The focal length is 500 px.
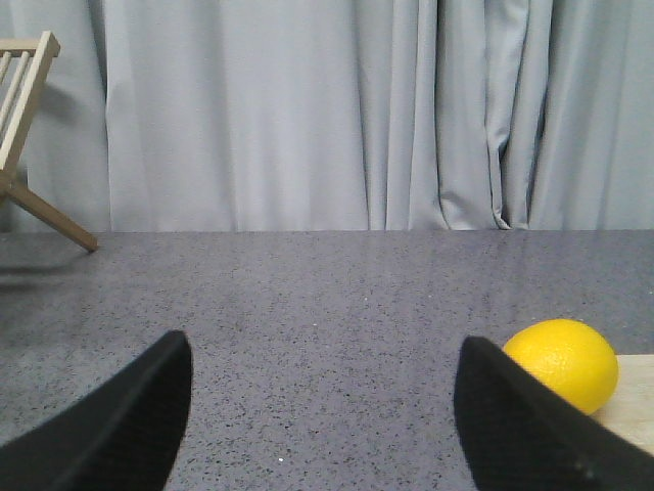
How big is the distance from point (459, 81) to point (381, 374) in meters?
0.407

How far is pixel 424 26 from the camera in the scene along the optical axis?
2.082ft

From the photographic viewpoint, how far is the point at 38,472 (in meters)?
0.069

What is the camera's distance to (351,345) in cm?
48.0

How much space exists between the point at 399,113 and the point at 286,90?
0.510 feet

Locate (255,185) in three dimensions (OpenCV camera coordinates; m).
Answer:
(-0.104, -0.057, 0.733)

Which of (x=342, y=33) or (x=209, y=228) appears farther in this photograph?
(x=209, y=228)

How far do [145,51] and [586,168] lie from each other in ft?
2.080

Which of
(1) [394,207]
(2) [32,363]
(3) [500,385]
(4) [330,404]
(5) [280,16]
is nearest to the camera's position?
(3) [500,385]

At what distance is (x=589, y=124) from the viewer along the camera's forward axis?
0.718 metres

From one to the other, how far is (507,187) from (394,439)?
462 mm

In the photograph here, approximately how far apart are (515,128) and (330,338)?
0.398 metres

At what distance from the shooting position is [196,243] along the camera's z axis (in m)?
0.707

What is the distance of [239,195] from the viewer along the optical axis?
73.9cm

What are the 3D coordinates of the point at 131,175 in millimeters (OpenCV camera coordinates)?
(-277, -70, 716)

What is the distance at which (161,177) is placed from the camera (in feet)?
2.357

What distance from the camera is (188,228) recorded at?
0.750 meters

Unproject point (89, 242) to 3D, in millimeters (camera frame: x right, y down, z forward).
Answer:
(-313, 23, 667)

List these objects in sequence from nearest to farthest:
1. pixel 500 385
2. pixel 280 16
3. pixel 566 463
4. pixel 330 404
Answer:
pixel 566 463 → pixel 500 385 → pixel 330 404 → pixel 280 16

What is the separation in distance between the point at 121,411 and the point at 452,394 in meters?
0.056

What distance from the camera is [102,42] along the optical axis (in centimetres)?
66.5

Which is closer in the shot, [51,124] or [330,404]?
[330,404]

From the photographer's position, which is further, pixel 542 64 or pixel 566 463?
pixel 542 64
